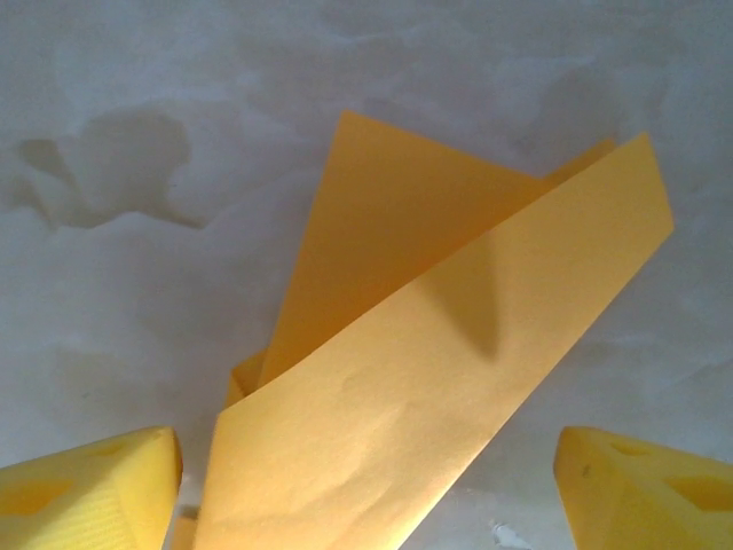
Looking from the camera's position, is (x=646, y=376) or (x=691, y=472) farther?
(x=646, y=376)

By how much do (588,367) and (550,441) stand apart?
0.065ft

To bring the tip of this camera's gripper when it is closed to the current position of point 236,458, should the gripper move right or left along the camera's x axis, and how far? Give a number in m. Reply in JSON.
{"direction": "left", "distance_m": 0.026}

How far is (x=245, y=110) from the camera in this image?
0.10 m

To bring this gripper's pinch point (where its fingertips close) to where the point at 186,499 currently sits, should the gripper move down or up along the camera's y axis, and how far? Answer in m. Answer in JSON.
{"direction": "down", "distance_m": 0.018}

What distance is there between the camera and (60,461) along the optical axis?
7.5 centimetres

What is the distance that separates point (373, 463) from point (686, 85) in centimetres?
10.7

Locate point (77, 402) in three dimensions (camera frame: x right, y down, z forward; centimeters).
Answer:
(-7.0, 3.0, 10.8)

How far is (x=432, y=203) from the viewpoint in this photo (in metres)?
0.10

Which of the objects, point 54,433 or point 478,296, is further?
point 54,433

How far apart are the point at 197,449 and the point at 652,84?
135 mm

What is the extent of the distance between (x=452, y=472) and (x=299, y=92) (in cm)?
9.0

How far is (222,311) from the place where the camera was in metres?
0.10

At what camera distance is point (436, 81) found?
10.0cm

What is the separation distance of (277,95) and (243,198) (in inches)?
0.96

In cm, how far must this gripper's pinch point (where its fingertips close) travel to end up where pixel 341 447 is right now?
0.7

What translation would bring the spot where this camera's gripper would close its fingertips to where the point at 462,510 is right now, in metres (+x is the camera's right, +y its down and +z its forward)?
(0.022, 0.020, 0.015)

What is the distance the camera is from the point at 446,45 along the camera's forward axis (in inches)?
3.91

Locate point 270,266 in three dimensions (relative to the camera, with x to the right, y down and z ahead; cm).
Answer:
(-2.2, -0.3, 10.4)

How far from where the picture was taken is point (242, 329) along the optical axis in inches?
4.16

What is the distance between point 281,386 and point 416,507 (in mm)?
42

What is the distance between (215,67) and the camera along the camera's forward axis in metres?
0.10

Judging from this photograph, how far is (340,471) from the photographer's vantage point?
0.09 meters

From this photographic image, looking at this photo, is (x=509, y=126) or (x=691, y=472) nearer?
(x=691, y=472)

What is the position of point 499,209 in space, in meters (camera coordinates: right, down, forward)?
(0.030, -0.016, 0.100)
